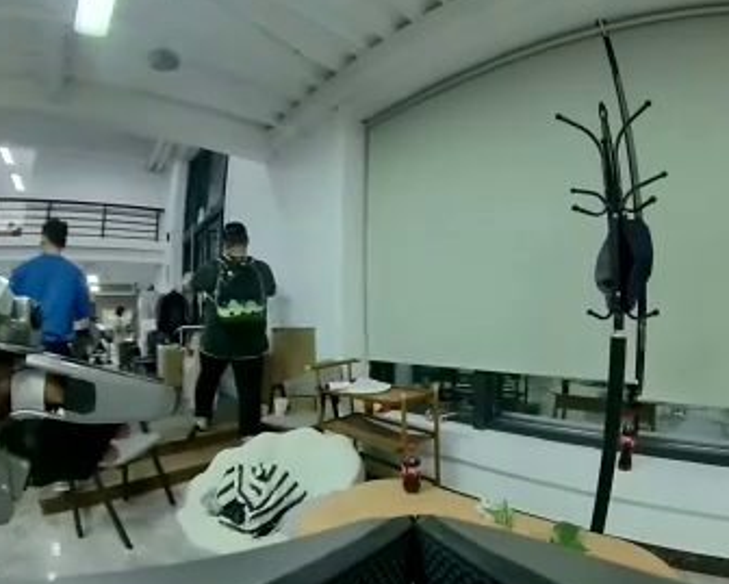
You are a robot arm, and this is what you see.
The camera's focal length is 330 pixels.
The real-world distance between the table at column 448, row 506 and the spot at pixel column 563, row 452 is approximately 0.83 meters.
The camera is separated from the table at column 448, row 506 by 0.80 meters.
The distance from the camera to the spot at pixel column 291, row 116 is 2.63 meters.
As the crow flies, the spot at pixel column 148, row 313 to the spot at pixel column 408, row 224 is 6.61 meters.
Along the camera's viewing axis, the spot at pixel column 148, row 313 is 6.51 meters out.
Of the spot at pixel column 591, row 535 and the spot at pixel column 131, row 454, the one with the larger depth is the spot at pixel column 131, row 454.
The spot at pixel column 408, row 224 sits 2.05 meters from the camera.
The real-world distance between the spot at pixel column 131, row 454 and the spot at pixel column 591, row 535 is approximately 1.82 meters.
